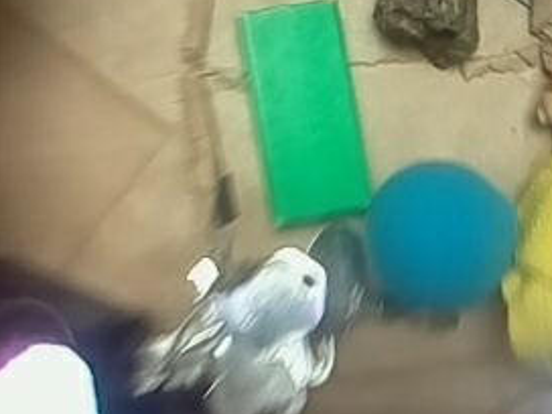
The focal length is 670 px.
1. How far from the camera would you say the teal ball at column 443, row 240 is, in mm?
179 mm
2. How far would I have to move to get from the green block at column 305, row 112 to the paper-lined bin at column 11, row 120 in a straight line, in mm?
92 mm
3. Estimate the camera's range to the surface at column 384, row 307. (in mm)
204 mm
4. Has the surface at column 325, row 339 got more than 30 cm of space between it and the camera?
no
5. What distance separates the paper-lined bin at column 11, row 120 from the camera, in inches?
8.2 in
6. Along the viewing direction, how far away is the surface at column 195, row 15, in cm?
20.5 cm
